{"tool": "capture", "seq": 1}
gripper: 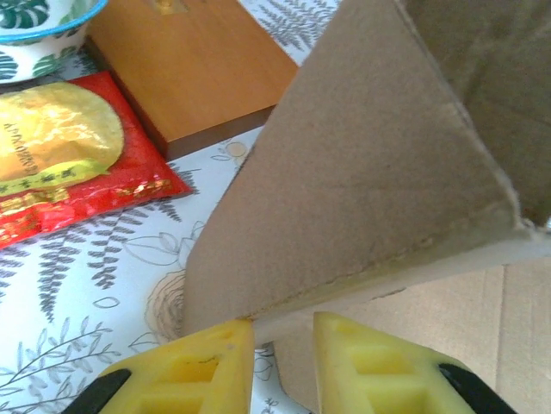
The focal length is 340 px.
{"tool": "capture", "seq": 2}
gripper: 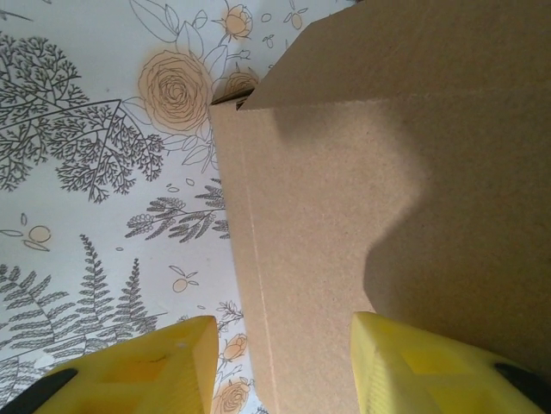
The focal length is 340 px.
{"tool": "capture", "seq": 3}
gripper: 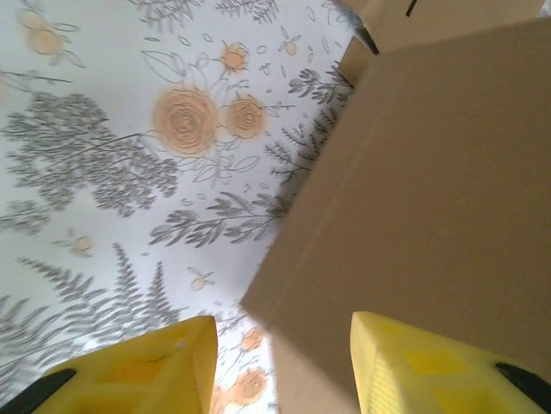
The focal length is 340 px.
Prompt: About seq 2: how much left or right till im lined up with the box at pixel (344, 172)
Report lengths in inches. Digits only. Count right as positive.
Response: 0.7

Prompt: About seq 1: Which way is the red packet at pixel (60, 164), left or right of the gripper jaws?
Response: left

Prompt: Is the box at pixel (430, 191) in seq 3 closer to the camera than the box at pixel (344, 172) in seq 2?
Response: No.

